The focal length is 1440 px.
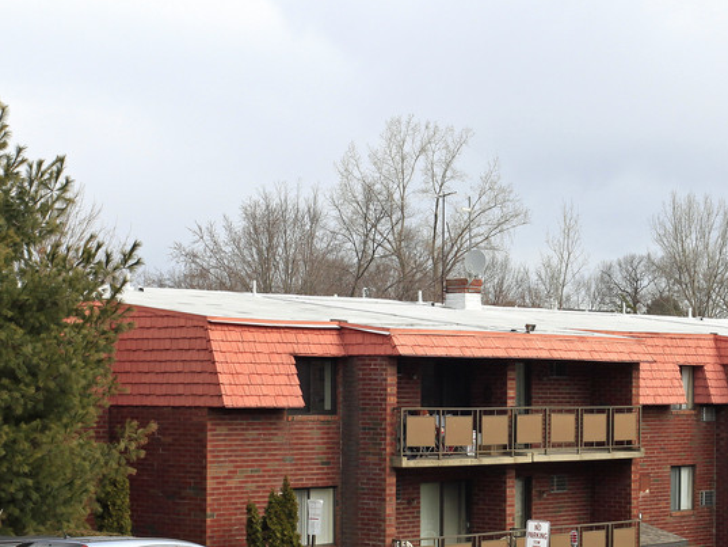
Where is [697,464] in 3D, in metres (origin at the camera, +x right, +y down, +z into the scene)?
(8.59, 4.92, 36.54)

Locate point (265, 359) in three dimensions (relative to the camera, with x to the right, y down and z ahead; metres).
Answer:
(-1.77, 1.54, 26.06)

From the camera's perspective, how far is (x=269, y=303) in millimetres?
33301

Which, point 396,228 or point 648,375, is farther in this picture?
point 396,228

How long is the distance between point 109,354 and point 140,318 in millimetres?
2956

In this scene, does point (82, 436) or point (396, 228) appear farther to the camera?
point (396, 228)

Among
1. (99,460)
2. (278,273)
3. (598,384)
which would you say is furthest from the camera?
(278,273)

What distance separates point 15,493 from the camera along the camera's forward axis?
2203cm

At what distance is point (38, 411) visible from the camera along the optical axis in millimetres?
22937

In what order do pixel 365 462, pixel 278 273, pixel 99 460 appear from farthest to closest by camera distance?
pixel 278 273 → pixel 365 462 → pixel 99 460

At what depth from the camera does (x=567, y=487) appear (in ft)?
106

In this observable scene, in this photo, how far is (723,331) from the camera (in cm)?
4323

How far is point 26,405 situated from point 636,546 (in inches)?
604

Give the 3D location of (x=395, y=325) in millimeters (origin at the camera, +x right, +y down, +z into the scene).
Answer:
(656, 1079, 30097)

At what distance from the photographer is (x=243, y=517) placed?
25956mm

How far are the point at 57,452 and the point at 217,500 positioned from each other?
4.15m

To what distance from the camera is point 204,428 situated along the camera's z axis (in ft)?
83.4

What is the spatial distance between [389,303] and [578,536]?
12445 millimetres

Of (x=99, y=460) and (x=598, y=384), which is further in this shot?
(x=598, y=384)

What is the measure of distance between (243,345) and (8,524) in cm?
536

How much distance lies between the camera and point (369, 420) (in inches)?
1076

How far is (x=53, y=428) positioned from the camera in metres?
22.6

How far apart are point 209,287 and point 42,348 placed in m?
44.4
